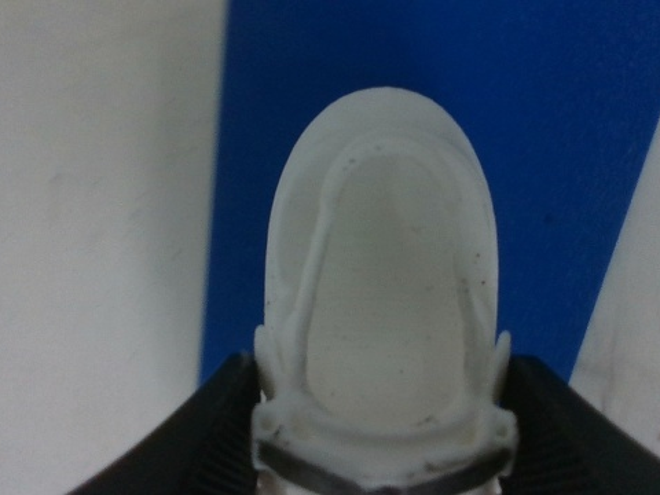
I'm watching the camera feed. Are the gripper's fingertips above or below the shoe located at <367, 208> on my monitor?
below
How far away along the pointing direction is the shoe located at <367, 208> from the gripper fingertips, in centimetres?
1.7
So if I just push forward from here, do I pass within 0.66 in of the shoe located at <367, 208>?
nope
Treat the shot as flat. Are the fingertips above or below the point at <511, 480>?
above
